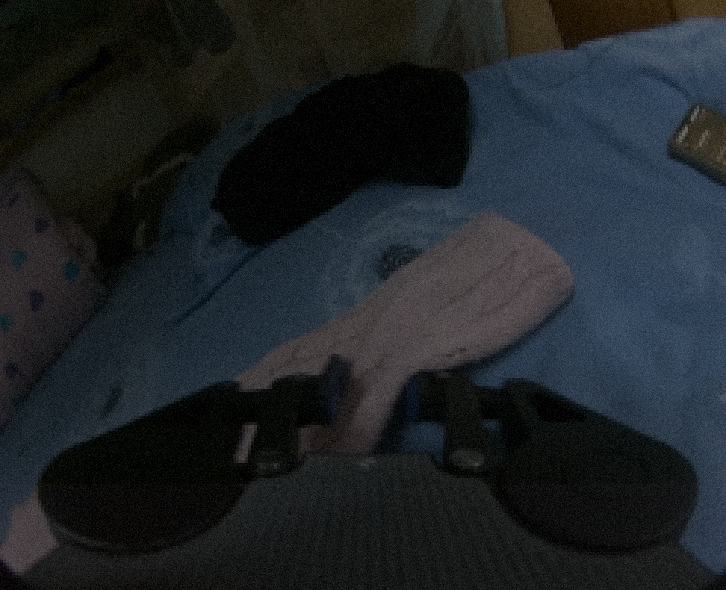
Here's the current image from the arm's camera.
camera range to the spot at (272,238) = 0.331 metres
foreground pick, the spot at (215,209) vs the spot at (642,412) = The spot at (642,412)
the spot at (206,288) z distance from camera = 0.313 metres
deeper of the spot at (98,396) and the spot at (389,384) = The spot at (98,396)
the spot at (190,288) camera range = 0.330 metres
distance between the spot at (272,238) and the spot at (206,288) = 0.085 metres
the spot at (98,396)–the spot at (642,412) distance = 0.448 metres
